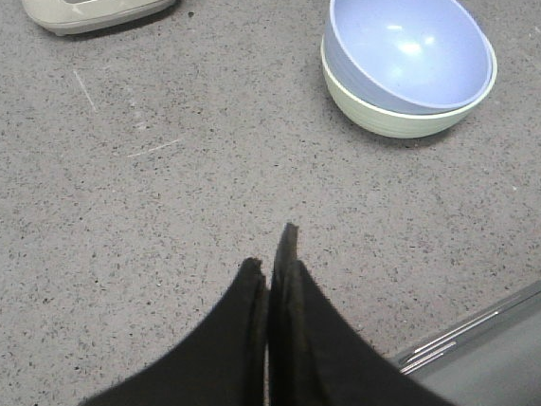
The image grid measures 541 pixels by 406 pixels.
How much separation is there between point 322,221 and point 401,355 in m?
0.104

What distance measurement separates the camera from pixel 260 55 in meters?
0.430

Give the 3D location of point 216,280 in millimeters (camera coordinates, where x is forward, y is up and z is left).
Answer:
(321, -53, 37)

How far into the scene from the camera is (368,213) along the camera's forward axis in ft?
1.134

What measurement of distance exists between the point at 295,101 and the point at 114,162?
0.520ft

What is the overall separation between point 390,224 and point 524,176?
0.116m

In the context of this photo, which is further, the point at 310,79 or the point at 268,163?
the point at 310,79

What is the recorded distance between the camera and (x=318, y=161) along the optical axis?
37.0 cm

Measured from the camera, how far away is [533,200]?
13.83 inches

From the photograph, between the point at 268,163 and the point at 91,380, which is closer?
the point at 91,380

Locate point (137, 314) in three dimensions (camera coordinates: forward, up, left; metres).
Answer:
(0.309, -0.072, 0.086)

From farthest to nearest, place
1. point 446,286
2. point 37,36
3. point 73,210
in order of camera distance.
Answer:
1. point 37,36
2. point 73,210
3. point 446,286

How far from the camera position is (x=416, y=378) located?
287mm

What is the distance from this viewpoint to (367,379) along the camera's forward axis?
0.065 metres

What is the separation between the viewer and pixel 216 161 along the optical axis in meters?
0.370

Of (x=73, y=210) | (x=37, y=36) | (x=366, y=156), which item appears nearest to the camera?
(x=73, y=210)

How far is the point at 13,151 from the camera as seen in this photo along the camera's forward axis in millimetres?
376

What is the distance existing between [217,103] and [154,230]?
12.6cm

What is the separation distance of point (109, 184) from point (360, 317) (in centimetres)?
20.9

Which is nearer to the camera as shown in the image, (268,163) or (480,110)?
(268,163)

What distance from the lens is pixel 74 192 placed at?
1.168 feet

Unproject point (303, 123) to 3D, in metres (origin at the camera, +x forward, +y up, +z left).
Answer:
(0.390, 0.066, -0.028)

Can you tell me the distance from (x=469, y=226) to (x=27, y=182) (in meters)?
0.332
